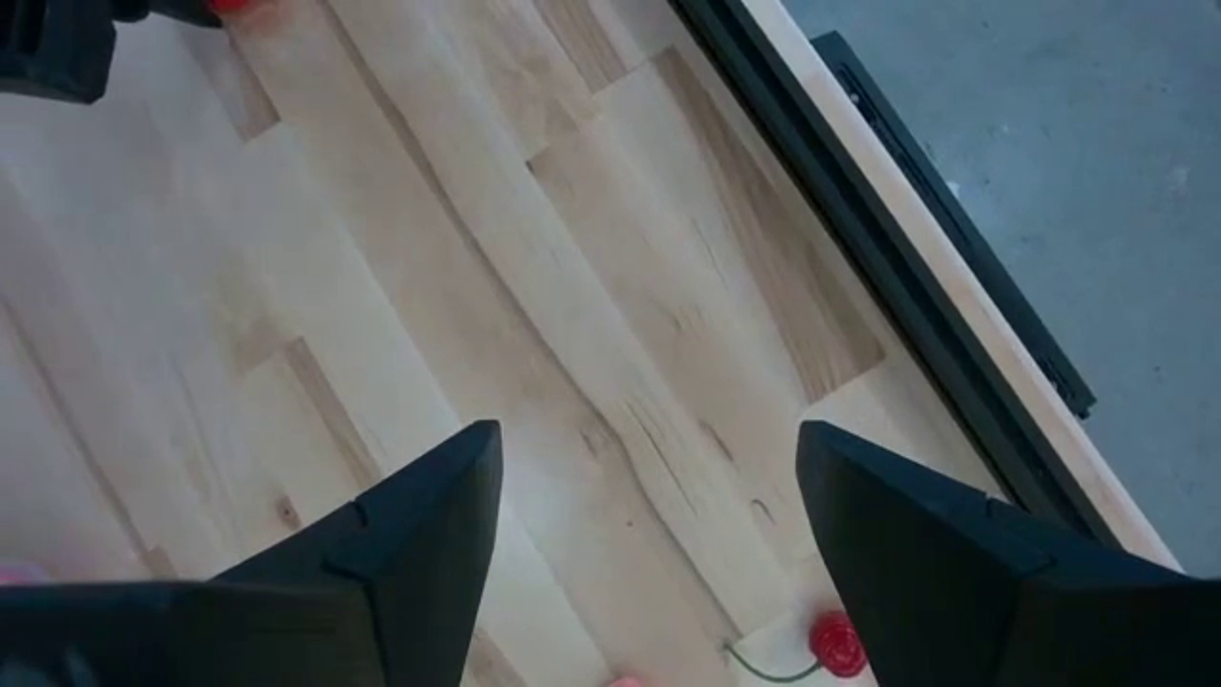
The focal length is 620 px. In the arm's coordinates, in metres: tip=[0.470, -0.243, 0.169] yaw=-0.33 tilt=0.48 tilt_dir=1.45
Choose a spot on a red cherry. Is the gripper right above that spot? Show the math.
Red cherry: pixel (836, 647)
Spot straight below the gripper: (672, 423)
Offset right in the image ≈ 0.068 m
Offset up in the image ≈ -0.095 m
Image right, in the arm's axes = (cos(yaw), sin(yaw)) = (cos(-0.33), sin(-0.33)) = (0.946, -0.324)
Image up, in the arm's axes = (-sin(yaw), cos(yaw)) = (0.324, 0.946)
Move = offset right × image right + offset up × image up = 0.068 × (0.946, -0.324) + (-0.095) × (0.324, 0.946) = (0.034, -0.112) m
Goal = tip + move = (0.470, -0.243) + (0.034, -0.112) = (0.504, -0.355) m
Length of the move = √(0.034² + (-0.112)²) = 0.117 m
Lined up (within 0.02 m)? 0.117 ≥ 0.02, so no
